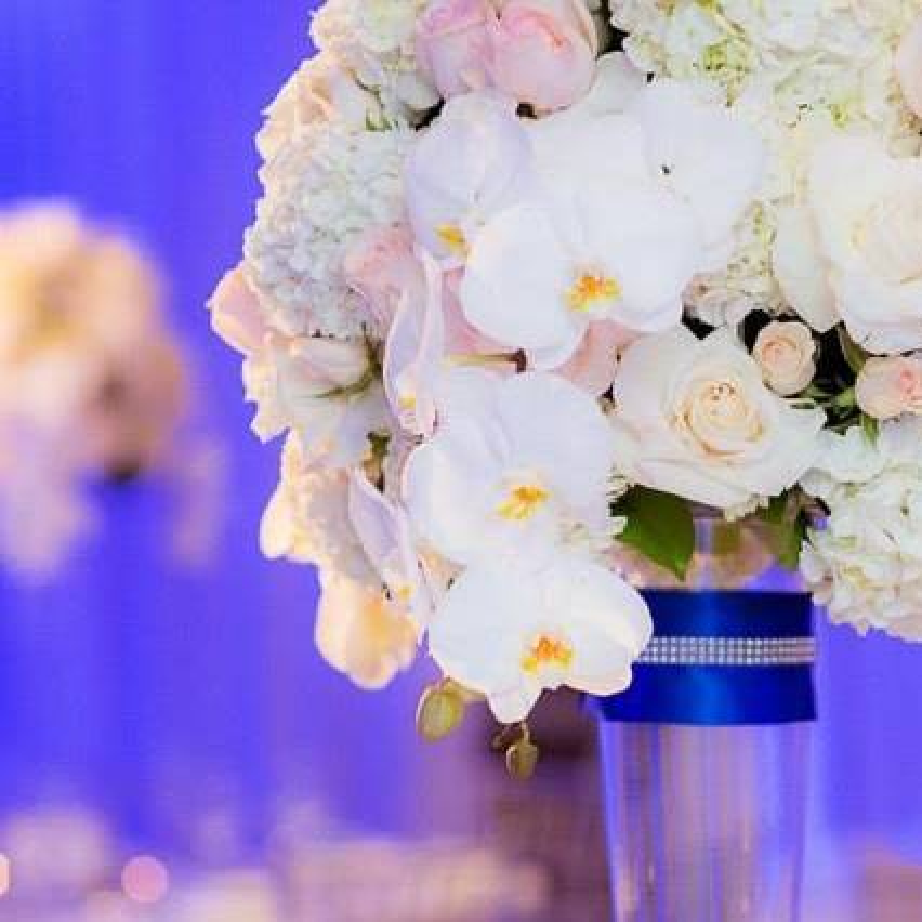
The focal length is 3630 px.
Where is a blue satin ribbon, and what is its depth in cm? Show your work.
Pixel: (719, 680)
Edges: (594, 700), (812, 635)
Size in the image = sqrt((812 - 594)^2 + (700 - 635)^2) = 227 px
Real size ≈ 11.1 cm
Depth = focal length * real size / size in the image = 3630 * 11.1 / 227 = 177.5 cm
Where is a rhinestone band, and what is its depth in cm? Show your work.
Pixel: (730, 652)
Edges: (637, 661), (817, 650)
Size in the image = sqrt((817 - 637)^2 + (661 - 650)^2) = 180 px
Real size ≈ 8.8 cm
Depth = focal length * real size / size in the image = 3630 * 8.8 / 180 = 177.5 cm
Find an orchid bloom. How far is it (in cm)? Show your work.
Pixel: (539, 633)
Edges: (429, 639), (652, 624)
Size in the image = sqrt((652 - 429)^2 + (639 - 624)^2) = 224 px
Real size ≈ 9.8 cm
Depth = focal length * real size / size in the image = 3630 * 9.8 / 224 = 158.8 cm
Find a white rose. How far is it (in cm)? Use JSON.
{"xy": [892, 247], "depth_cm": 161.1}
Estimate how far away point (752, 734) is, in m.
1.77
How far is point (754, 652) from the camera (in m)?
1.77
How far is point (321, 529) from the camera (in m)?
1.80
